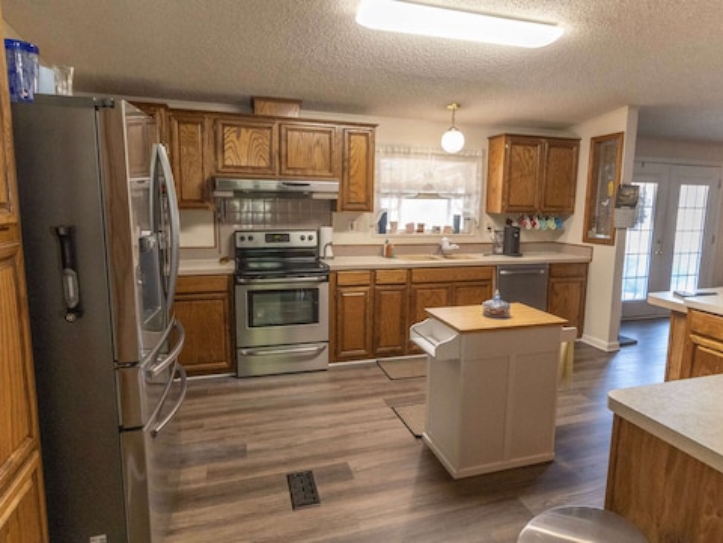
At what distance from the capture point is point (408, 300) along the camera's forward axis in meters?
4.10

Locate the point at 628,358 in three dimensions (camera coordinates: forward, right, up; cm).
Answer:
(417, 260, -84)

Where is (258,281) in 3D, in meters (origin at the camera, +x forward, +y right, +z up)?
(3.59, -0.83, -0.08)

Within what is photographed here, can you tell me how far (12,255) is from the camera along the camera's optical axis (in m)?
1.22

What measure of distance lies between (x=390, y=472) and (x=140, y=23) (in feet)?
8.98

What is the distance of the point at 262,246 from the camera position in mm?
3915

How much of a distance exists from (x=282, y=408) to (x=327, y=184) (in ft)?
6.12

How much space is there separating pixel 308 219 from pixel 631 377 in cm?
321

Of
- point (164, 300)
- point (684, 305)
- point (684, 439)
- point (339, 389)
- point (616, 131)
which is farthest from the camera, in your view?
point (616, 131)

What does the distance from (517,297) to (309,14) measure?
3256 millimetres

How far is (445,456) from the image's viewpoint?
240cm

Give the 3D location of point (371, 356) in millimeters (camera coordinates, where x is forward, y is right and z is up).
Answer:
(4069, 97, -791)

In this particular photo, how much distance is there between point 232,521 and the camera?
80.1 inches

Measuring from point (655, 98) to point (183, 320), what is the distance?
14.3ft

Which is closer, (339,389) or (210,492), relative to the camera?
(210,492)

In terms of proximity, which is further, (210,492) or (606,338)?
(606,338)

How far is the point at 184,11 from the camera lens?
7.27ft

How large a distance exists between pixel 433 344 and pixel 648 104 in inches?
130

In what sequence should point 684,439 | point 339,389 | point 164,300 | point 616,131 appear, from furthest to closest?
point 616,131 > point 339,389 > point 164,300 > point 684,439

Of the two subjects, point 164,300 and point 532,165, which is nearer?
point 164,300

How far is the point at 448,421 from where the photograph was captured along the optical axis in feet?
7.76

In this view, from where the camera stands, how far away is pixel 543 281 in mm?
4488

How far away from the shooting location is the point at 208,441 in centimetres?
271
